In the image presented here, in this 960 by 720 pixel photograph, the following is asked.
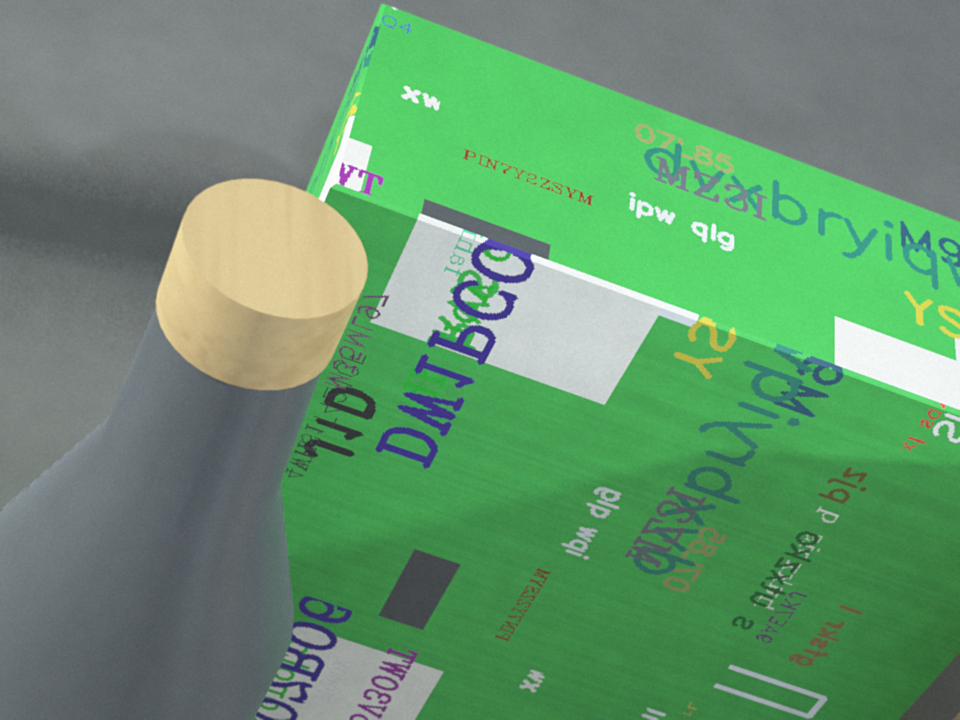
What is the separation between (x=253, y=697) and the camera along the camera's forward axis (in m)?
0.375

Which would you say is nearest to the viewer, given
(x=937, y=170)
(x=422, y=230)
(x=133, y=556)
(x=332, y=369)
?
(x=133, y=556)

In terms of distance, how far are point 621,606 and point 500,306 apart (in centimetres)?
8.9

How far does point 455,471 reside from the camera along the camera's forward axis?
0.421m

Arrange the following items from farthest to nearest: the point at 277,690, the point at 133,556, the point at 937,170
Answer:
1. the point at 937,170
2. the point at 277,690
3. the point at 133,556

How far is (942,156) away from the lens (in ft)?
2.737

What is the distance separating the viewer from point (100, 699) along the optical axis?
358 mm

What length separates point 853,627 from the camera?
1.441ft

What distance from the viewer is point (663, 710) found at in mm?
467

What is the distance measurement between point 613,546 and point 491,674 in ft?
0.178

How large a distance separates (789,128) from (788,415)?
42.8 cm

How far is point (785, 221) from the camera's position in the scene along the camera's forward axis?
0.414m

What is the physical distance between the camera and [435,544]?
43.7 cm

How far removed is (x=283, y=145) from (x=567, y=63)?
0.141m

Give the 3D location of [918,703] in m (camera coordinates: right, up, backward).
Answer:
(0.134, -0.105, -0.625)

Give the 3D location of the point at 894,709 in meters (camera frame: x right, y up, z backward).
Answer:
(0.093, -0.078, -0.457)

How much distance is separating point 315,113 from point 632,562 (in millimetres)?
320

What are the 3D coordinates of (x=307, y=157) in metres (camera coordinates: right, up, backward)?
(-0.059, 0.069, -0.695)

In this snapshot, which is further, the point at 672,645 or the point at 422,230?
the point at 672,645

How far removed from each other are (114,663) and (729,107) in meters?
0.501

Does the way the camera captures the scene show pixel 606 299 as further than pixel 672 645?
No

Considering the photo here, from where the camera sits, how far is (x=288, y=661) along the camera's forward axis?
1.549ft

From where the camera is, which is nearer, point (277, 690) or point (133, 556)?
point (133, 556)
